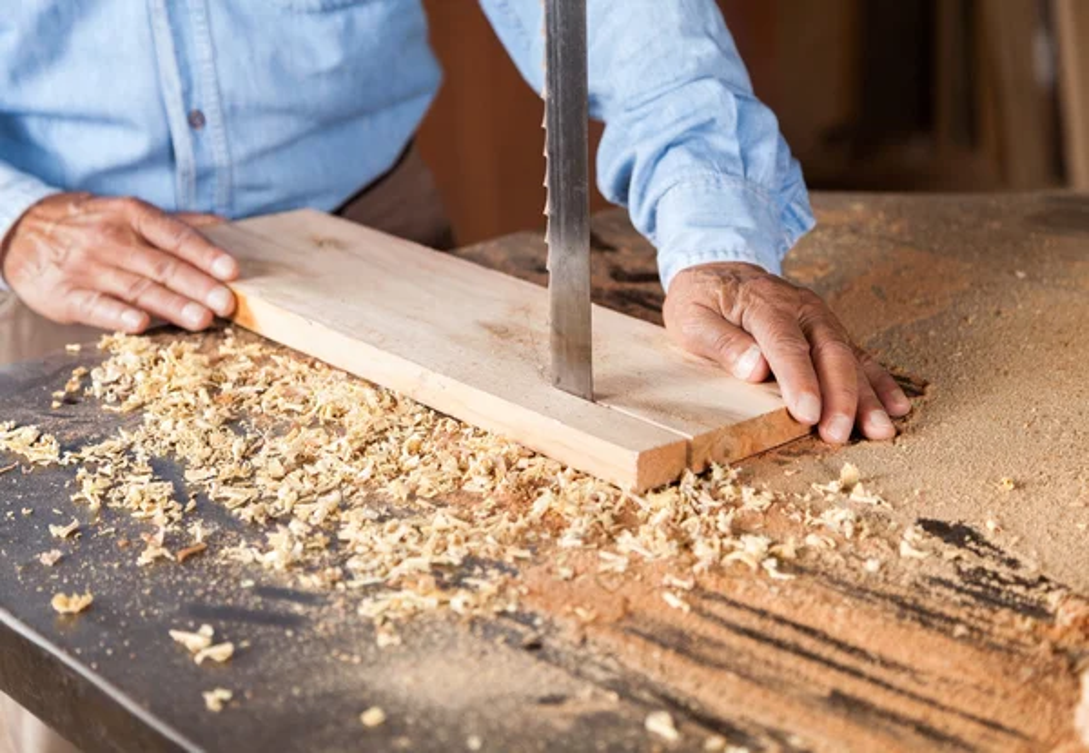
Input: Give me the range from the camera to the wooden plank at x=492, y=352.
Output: 1046 mm
